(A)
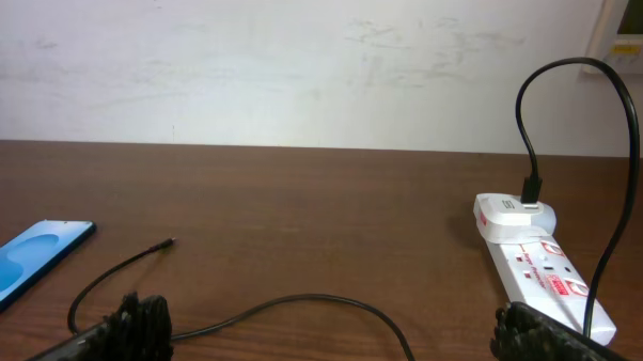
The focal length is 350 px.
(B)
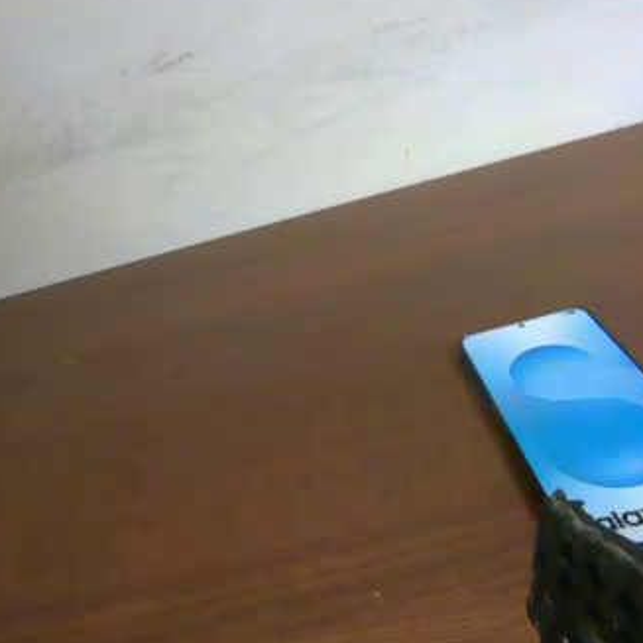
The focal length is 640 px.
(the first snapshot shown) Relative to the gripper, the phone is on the left.
